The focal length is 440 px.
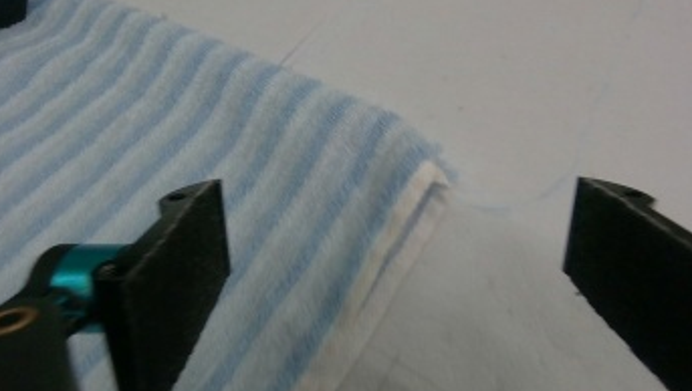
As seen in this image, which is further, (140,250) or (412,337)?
(412,337)

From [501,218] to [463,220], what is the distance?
1.4 cm

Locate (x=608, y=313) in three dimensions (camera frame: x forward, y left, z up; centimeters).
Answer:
(8.8, -5.3, -2.4)

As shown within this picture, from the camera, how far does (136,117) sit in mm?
197

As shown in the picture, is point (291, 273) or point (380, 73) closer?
point (291, 273)

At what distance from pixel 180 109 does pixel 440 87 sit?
11.7cm

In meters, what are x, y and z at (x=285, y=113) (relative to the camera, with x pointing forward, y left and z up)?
(0.177, 0.024, 0.033)

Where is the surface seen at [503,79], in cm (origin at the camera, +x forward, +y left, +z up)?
(19.2, -7.0, 5.1)

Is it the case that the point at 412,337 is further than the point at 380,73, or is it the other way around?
the point at 380,73

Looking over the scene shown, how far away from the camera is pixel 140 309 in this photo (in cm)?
6.8

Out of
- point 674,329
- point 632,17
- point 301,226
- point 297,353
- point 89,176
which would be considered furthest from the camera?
point 632,17

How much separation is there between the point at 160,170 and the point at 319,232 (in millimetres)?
74

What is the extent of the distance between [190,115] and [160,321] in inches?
5.46

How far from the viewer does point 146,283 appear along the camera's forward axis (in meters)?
0.070

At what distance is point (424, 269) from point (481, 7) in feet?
0.477

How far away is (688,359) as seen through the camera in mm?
69

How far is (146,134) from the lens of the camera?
0.627ft

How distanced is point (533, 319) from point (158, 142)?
0.528 feet

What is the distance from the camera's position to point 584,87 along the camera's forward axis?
7.34 inches

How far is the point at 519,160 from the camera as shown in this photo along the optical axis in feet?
0.556

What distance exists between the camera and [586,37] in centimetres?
20.2

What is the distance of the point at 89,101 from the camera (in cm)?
20.4

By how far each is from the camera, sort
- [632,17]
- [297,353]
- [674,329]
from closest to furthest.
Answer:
[674,329] < [297,353] < [632,17]
